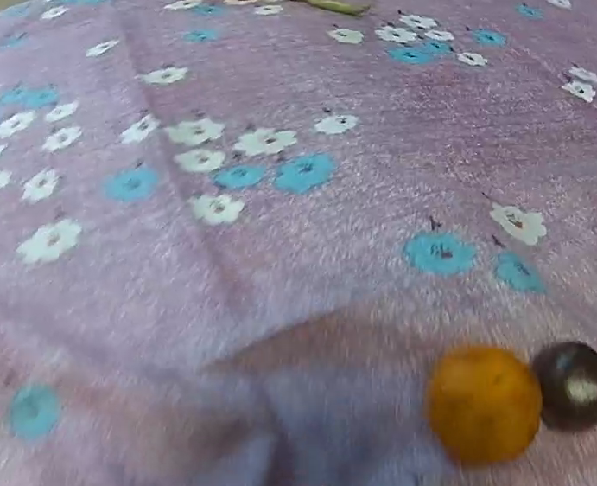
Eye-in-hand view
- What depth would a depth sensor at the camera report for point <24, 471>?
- About 129 millimeters
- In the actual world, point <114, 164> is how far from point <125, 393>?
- About 118 millimeters
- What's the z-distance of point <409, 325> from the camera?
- About 162 millimeters
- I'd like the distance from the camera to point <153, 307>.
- About 169 millimeters
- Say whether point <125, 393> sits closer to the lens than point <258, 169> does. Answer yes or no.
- Yes
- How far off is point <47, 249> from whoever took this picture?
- About 192 millimeters
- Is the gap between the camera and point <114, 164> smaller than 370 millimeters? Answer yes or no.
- Yes
